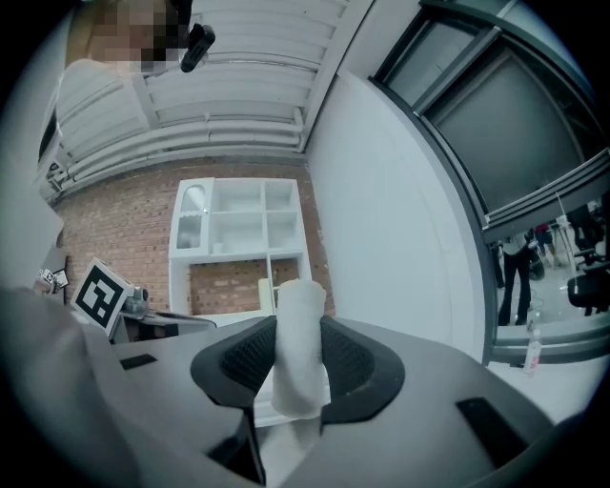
I'd like the distance from the camera to the roll near (297, 344).
(A) 91 millimeters
(B) 128 millimeters
(C) 64 millimeters
(D) 46 millimeters
A
Distance of point (362, 270) from the lens?
(A) 1577 millimeters
(B) 953 millimeters
B
How far back from the lens is point (214, 340)?
(A) 114 millimeters
(B) 63 millimeters
B
i need the depth for point (181, 163)
(A) 652 millimeters
(B) 1258 millimeters
B
Along the viewing direction, how far away is point (300, 316)?
(A) 193 millimeters
(B) 715 millimeters
(C) 371 millimeters
(D) 100 millimeters
D
What's the camera's distance to point (295, 178)?
(A) 1093 millimeters
(B) 1619 millimeters
B
The roll near (297, 344) and point (332, 214): distance?
(A) 1862 millimeters
(B) 1276 millimeters
B
Depth to point (332, 214), please.
(A) 1289 millimeters
(B) 2301 millimeters
A
